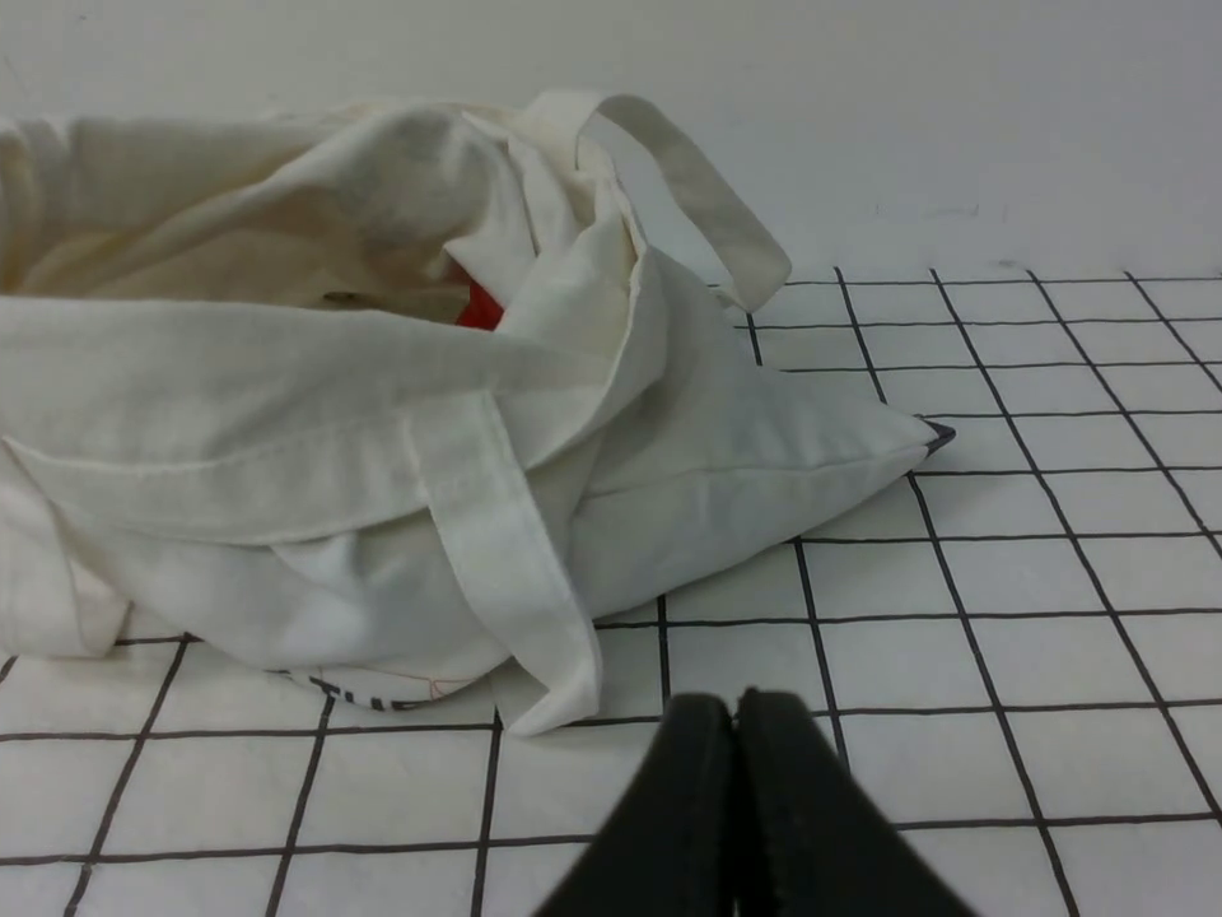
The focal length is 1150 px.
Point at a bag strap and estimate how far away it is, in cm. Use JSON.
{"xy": [477, 494], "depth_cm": 29.1}
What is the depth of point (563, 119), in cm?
36.3
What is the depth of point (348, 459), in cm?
28.5
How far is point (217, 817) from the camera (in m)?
0.299
